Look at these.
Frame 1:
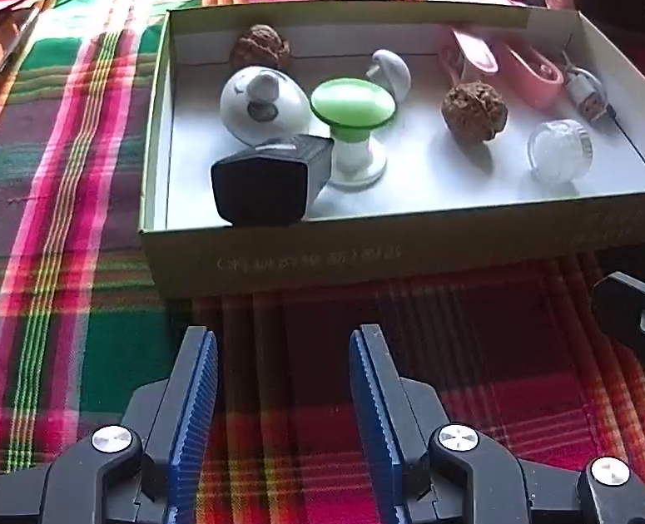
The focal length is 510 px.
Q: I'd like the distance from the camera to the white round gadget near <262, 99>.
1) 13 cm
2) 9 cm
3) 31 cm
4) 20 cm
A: 4)
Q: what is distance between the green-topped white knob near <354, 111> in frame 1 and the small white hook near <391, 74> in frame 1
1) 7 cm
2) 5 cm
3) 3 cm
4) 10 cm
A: 2)
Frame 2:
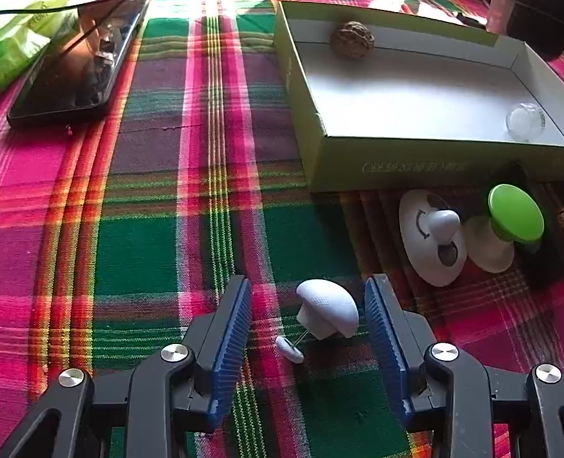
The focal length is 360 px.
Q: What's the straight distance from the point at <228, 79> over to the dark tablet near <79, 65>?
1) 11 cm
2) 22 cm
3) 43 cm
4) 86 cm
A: 1)
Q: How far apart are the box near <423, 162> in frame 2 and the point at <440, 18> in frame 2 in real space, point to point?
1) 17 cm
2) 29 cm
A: 2)
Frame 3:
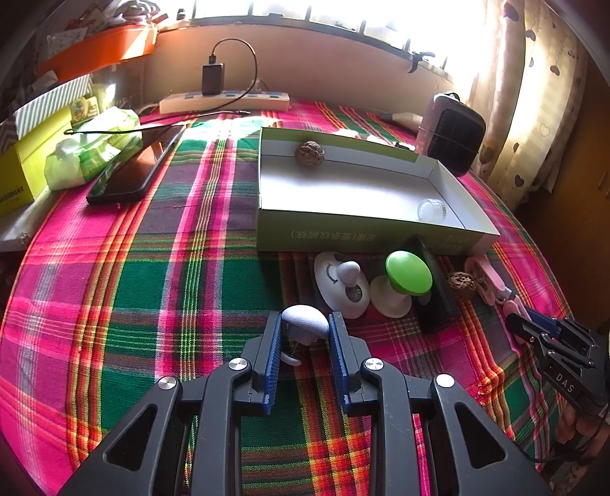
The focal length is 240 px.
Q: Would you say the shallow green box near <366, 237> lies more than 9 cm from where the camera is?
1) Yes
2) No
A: 1)
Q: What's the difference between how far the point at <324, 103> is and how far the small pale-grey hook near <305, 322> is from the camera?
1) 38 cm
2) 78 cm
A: 1)
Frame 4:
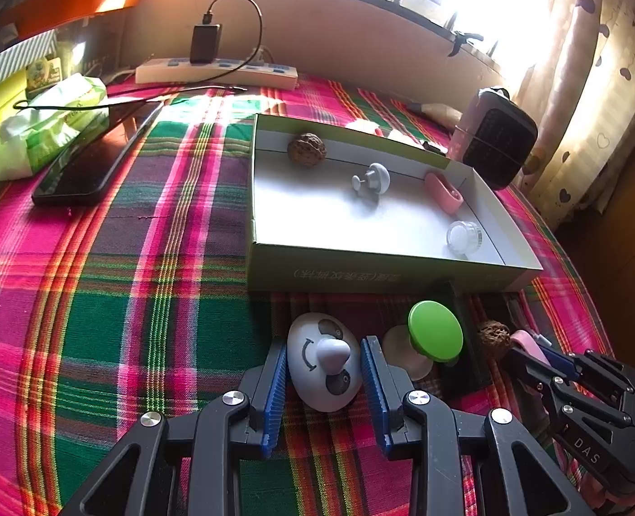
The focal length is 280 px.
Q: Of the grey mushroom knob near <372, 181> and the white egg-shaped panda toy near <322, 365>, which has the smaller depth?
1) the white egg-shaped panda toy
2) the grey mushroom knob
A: 1)
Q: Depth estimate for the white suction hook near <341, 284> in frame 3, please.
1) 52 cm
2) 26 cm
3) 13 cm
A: 3)
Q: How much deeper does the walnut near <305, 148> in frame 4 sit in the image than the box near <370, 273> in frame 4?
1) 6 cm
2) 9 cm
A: 1)
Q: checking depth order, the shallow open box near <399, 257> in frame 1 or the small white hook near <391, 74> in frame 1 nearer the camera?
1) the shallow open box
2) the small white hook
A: 1)
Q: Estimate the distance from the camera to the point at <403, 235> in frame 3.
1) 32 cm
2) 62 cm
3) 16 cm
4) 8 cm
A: 3)
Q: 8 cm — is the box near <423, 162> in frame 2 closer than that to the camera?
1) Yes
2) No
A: 2)
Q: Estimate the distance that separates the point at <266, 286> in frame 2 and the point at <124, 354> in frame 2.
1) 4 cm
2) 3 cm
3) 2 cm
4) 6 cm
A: 4)
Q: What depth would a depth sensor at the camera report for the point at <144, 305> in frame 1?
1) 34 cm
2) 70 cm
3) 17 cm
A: 3)
